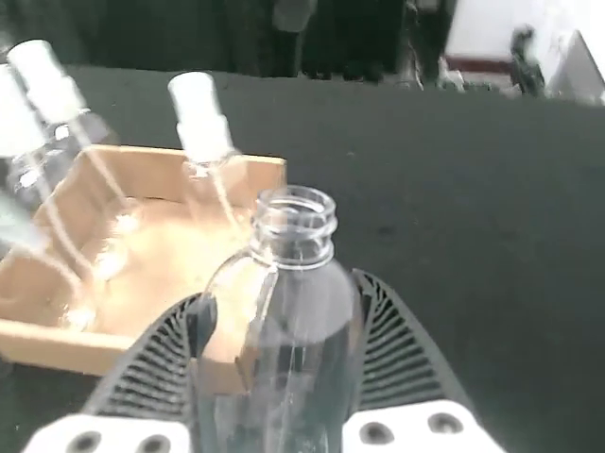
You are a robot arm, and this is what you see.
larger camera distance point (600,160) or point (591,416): Point (600,160).
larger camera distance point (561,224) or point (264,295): Point (561,224).
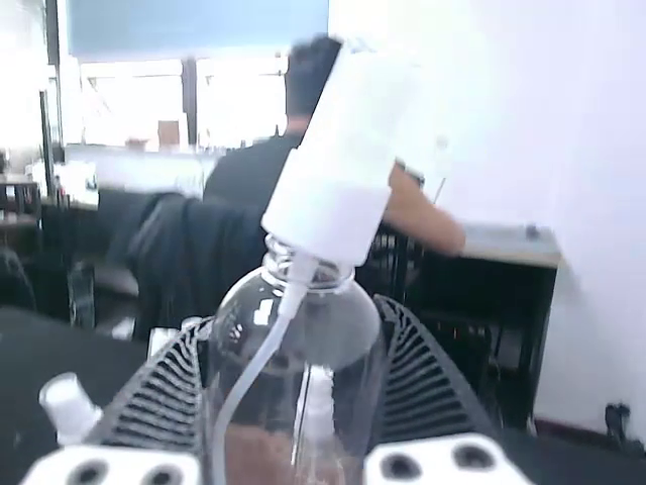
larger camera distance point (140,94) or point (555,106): Point (140,94).
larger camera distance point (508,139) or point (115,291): Point (115,291).
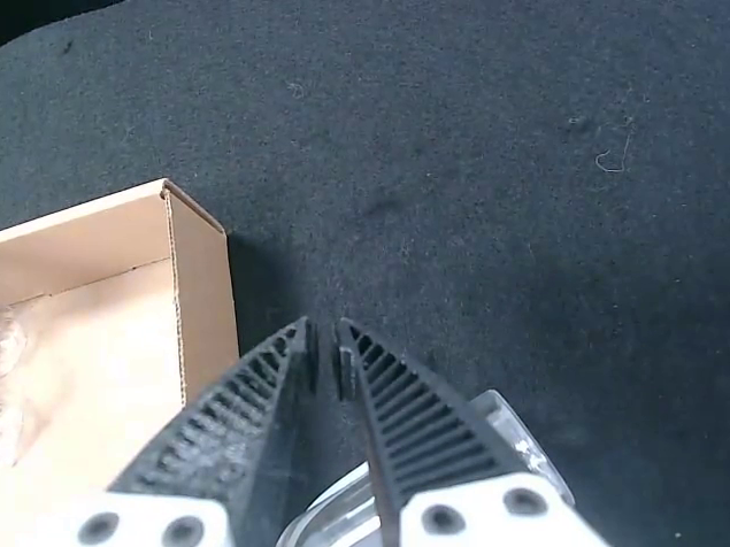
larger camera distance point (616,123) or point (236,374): Point (616,123).
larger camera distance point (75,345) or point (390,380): Point (75,345).
